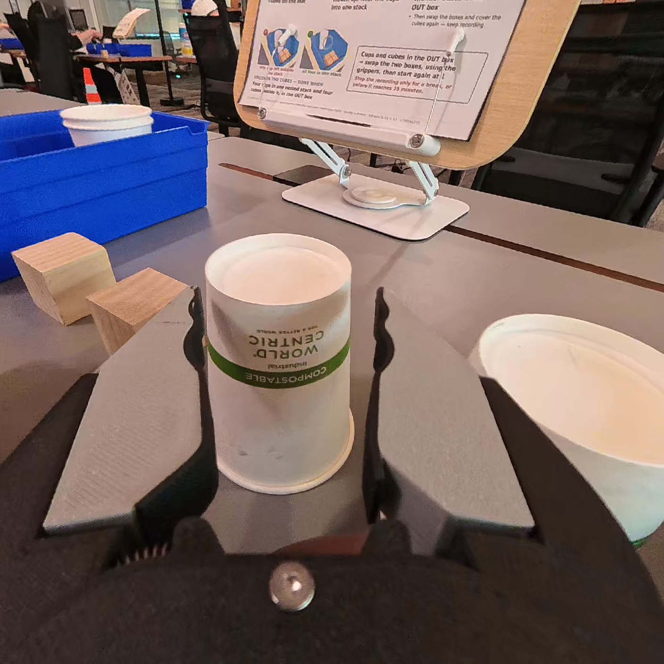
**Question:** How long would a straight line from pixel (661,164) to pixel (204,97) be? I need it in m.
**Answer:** 2.880 m

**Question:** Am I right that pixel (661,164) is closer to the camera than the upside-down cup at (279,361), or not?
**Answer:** nope

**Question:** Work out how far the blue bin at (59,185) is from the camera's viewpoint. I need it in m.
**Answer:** 0.320 m

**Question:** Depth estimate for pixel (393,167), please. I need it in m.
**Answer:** 3.060 m

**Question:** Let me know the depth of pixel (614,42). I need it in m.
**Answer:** 1.083 m

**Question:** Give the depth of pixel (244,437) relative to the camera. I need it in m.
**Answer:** 0.174 m

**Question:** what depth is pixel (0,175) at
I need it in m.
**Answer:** 0.278 m

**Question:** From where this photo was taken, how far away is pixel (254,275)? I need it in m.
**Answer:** 0.149 m

